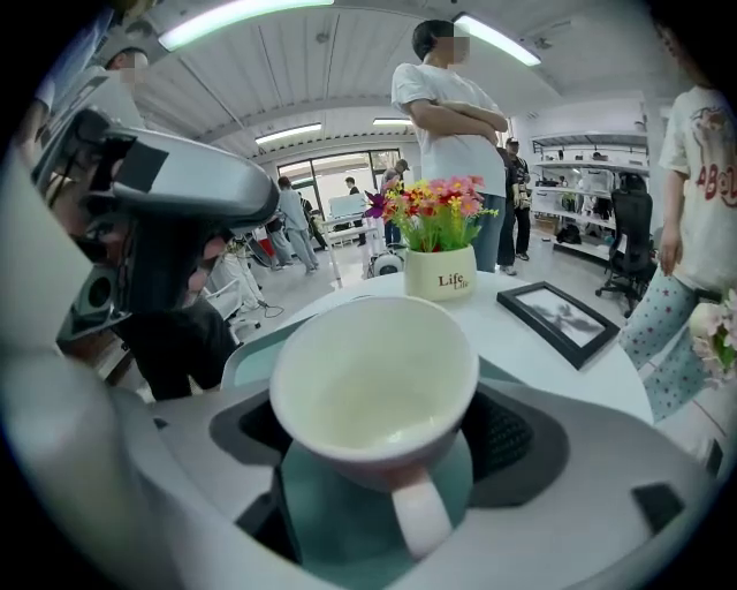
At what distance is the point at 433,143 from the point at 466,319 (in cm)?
62.7

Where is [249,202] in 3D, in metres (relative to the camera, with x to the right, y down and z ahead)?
(-0.059, -0.044, 0.068)

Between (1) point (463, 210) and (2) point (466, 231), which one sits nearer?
(1) point (463, 210)

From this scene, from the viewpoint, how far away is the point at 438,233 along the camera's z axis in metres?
0.233

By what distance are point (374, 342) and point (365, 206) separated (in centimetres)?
229.4

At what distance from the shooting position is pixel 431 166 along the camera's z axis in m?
0.527

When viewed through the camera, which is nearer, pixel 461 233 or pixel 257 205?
pixel 257 205

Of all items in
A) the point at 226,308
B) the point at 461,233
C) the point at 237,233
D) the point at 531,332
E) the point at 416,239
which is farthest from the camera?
the point at 226,308

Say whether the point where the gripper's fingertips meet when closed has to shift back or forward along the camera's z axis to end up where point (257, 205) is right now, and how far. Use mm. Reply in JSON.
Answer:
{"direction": "back", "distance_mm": 35}

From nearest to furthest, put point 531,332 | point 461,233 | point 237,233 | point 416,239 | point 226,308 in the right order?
1. point 237,233
2. point 531,332
3. point 461,233
4. point 416,239
5. point 226,308

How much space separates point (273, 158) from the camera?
3.335m

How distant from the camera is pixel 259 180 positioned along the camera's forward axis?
0.067 metres

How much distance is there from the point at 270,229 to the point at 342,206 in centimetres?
180.2

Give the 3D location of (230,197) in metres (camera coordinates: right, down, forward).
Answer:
(-0.065, -0.044, 0.061)

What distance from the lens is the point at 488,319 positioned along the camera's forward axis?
20.4cm

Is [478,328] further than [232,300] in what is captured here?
No

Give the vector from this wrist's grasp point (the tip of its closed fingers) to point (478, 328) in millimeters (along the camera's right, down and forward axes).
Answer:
(138, -9, 88)

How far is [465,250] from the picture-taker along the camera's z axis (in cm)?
23.6

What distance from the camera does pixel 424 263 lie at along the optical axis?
248 millimetres

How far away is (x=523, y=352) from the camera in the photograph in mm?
147

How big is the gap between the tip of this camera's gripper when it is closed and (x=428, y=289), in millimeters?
184

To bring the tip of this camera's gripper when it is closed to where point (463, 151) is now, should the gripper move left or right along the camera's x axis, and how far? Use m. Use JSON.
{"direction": "right", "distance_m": 0.315}

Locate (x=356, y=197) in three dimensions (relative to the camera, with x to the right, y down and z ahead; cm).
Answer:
(-20.6, -120.8, 202.6)

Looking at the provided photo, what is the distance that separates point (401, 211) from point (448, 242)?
0.268 feet

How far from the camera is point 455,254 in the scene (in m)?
0.233

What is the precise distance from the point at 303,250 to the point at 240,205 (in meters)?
2.801

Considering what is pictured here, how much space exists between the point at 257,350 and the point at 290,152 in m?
5.123
